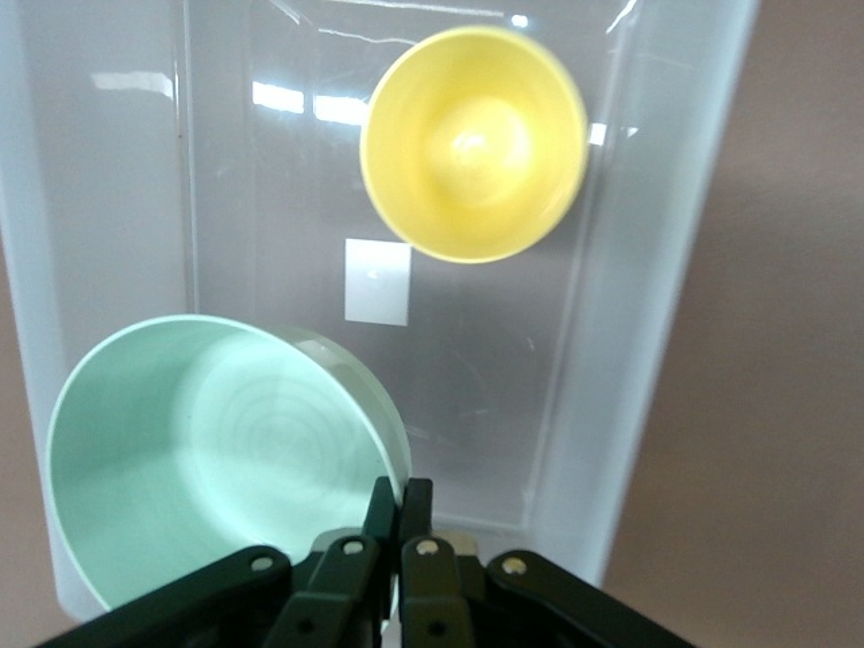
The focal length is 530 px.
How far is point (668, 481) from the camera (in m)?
0.303
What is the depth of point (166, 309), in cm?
28.9
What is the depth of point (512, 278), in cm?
27.8
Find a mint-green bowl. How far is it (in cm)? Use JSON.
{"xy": [208, 438], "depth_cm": 19.4}
